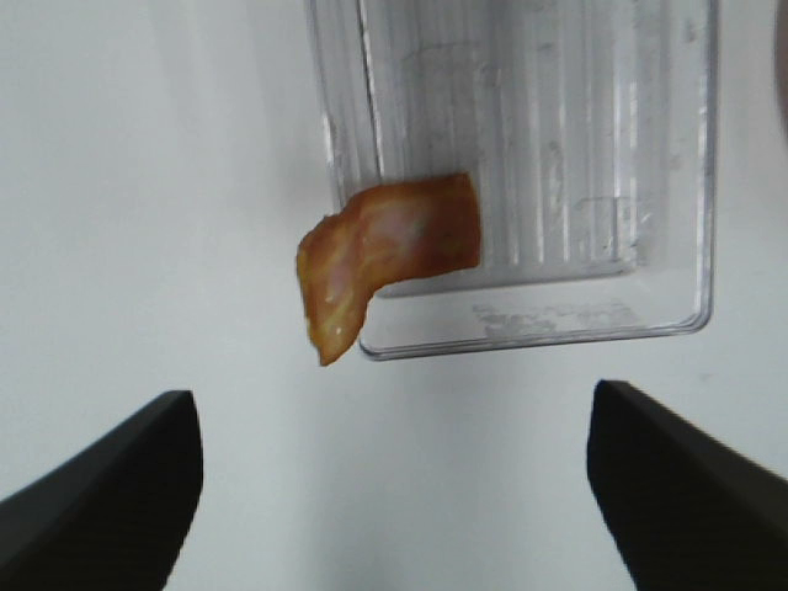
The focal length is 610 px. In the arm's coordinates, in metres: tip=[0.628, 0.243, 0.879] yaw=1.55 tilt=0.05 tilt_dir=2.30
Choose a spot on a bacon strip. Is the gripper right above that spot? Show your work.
Bacon strip: at (403, 230)
Spot straight below the gripper: (374, 239)
Gap right in the image ≈ 0.013 m
Gap up in the image ≈ 0.001 m
Image right, in the arm's axes = (cos(yaw), sin(yaw)) = (cos(1.55), sin(1.55)) = (0.021, 1.000)
Image up, in the arm's axes = (-sin(yaw), cos(yaw)) = (-1.000, 0.021)
Move = gap right × image right + gap up × image up = 0.013 × (0.021, 1.000) + 0.001 × (-1.000, 0.021) = (-0.001, 0.013) m
New position = tip + move = (0.628, 0.243) + (-0.001, 0.013) = (0.627, 0.256) m
Length of the move = √((-0.001)² + 0.013²) = 0.013 m
Lined up (within 0.02 m)? 0.013 < 0.02, so yes
